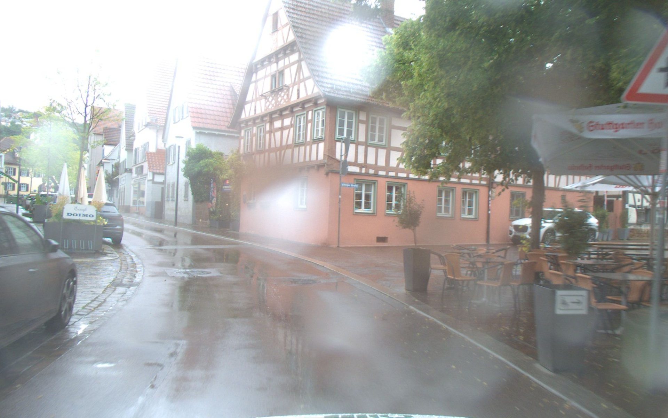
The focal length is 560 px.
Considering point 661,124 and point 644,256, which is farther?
point 644,256

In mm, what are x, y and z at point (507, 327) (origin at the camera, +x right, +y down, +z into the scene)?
(2153, 1489, 7213)

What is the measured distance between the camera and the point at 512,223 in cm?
2545

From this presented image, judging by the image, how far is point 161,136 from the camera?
48494mm

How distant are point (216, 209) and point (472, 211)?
48.4 feet

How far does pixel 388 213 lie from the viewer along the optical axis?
2280 cm

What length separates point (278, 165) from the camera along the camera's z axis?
24.9 metres

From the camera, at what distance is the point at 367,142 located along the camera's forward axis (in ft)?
72.9

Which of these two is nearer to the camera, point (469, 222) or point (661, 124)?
point (661, 124)

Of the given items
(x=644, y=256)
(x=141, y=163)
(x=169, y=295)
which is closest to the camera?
(x=169, y=295)

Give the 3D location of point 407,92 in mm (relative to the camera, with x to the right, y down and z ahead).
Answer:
(1632, -2568, 13396)

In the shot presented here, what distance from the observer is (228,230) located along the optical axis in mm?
29877

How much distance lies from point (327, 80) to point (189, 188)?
1746 cm

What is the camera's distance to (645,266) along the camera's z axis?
8.76 metres

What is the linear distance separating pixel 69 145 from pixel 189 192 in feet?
25.4

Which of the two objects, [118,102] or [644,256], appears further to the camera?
[118,102]

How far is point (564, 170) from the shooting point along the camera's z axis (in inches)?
401

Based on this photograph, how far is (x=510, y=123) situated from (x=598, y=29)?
7.91 meters

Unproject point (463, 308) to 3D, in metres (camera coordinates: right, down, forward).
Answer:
(1.92, 1.51, 8.66)

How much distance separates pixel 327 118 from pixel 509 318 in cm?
1461

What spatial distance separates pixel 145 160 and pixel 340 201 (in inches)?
1332

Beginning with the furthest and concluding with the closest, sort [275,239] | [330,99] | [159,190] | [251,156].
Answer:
[159,190] > [251,156] > [275,239] > [330,99]

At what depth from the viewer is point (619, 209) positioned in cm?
3231
